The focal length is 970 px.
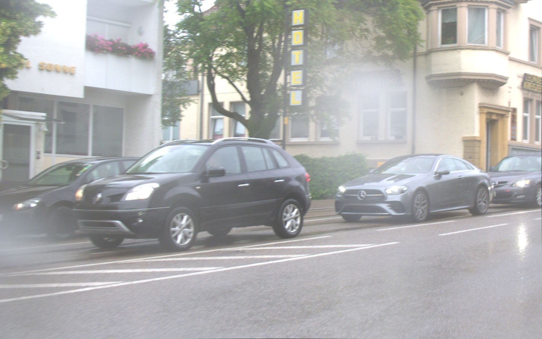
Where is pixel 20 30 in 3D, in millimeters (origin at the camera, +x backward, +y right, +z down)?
(-21014, -5406, -2933)

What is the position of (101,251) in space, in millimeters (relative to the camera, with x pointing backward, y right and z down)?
(-14114, -2442, 1228)

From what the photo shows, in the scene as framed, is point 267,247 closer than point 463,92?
Yes

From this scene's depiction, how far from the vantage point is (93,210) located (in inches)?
555

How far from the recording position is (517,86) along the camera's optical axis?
4039cm

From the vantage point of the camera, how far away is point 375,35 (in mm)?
33796

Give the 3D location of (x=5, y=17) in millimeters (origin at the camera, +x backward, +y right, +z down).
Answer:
(-20795, -5677, -3179)

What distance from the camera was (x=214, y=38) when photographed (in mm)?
32665

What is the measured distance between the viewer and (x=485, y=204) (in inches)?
861

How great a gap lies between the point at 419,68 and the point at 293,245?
26603 millimetres

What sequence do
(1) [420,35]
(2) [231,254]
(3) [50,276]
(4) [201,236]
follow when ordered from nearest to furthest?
(3) [50,276] < (2) [231,254] < (4) [201,236] < (1) [420,35]

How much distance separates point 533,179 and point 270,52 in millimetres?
15571

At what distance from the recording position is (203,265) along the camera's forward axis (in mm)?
11992

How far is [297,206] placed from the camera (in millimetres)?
16322

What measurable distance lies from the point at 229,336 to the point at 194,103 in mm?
40964

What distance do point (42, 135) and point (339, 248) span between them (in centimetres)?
1691

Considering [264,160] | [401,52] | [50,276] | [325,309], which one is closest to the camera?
[325,309]

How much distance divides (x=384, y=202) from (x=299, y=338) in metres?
12.3

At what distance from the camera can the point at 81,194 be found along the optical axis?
46.7ft

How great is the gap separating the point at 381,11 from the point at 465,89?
20.2 feet

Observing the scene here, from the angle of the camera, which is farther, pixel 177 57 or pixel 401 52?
pixel 177 57

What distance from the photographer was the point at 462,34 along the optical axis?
4606 centimetres

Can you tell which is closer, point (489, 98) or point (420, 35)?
point (420, 35)
